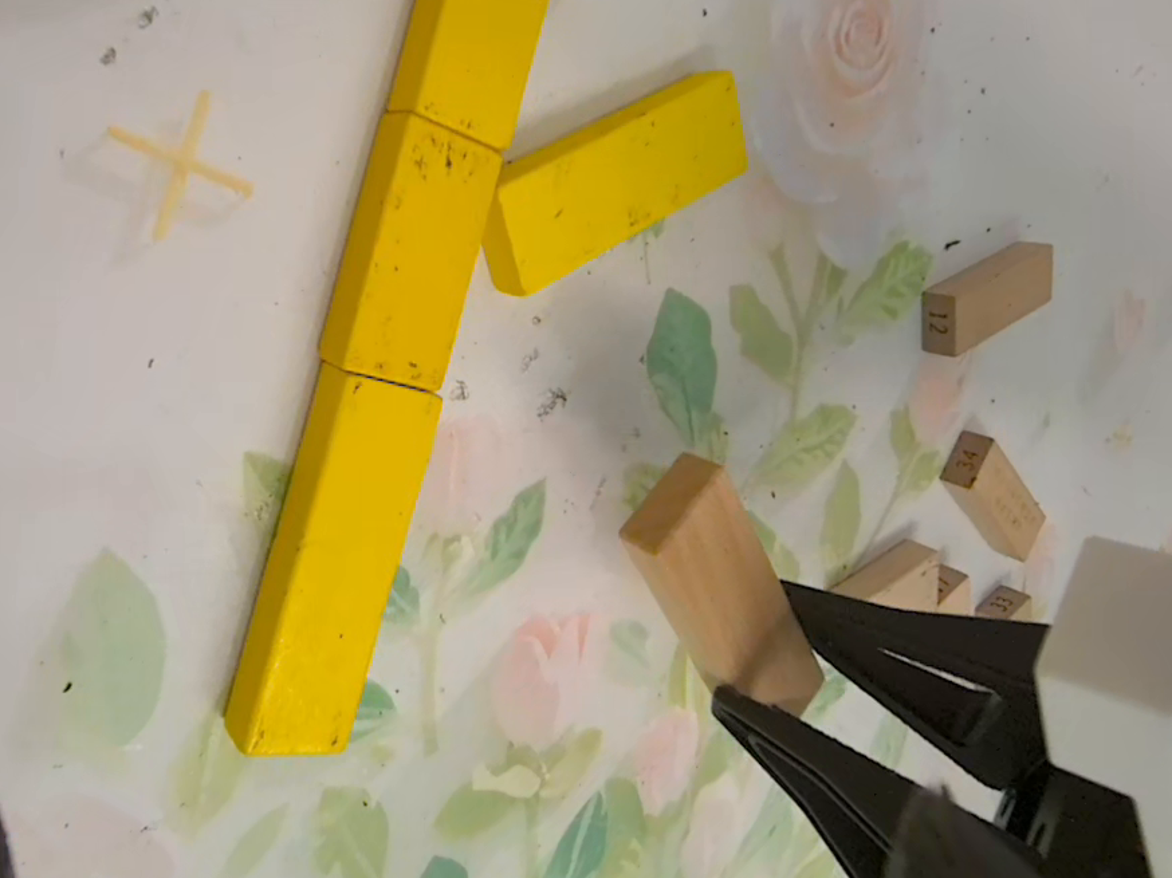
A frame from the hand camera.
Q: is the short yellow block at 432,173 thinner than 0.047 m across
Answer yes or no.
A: Yes
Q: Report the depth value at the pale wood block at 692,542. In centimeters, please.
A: Roughly 22.9 cm
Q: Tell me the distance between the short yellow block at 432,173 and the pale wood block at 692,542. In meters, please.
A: Roughly 0.109 m
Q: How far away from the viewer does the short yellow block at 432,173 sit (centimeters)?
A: Roughly 21.7 cm
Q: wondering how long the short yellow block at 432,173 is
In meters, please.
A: Roughly 0.058 m
